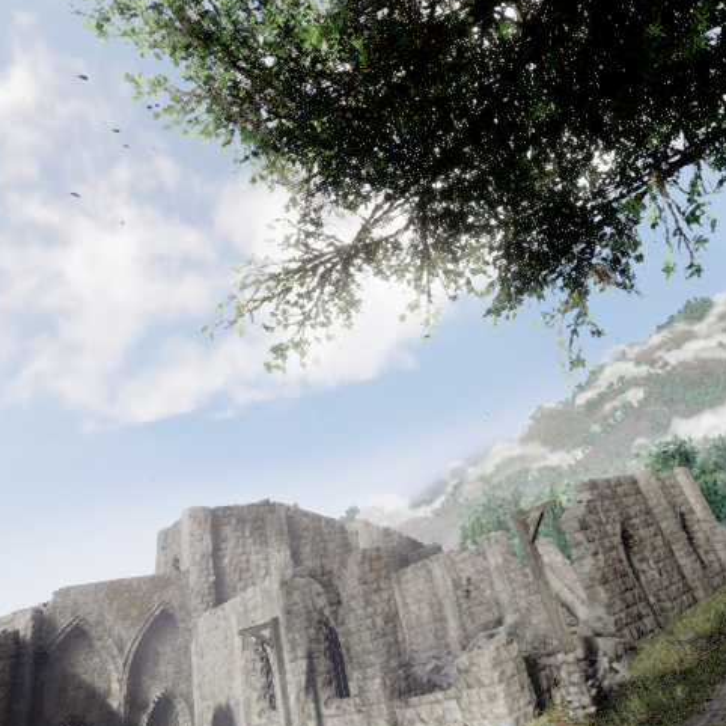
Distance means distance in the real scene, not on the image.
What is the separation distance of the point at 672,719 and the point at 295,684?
14.4 m

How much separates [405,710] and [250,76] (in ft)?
56.2

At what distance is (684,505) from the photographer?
2483cm

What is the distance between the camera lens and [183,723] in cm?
2547

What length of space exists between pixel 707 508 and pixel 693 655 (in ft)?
49.9

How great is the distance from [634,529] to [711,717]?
13113 mm

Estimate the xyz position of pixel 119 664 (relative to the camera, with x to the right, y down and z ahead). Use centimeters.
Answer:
(-1141, 1423, 2466)

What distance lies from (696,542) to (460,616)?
47.8 ft

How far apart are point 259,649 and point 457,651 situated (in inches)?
540

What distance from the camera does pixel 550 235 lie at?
4.37 meters

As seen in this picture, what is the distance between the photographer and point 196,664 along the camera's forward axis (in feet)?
87.7

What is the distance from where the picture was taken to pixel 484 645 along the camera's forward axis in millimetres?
13592

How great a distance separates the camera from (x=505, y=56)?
321cm

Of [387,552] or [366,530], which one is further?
[366,530]

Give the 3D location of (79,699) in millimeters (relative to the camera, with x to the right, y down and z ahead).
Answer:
(-12515, 14897, 23370)

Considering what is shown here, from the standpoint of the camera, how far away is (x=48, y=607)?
946 inches

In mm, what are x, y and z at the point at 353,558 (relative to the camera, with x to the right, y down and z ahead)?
(-254, 6767, 17382)

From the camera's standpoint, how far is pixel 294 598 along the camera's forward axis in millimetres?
20575

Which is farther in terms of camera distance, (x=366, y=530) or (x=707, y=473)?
(x=366, y=530)

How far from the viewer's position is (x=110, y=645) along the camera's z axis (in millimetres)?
24777

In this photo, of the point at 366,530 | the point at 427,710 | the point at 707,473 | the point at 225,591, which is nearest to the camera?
the point at 427,710

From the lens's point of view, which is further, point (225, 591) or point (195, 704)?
point (225, 591)

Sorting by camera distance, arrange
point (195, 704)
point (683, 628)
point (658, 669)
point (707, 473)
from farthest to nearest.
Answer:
point (707, 473)
point (195, 704)
point (683, 628)
point (658, 669)
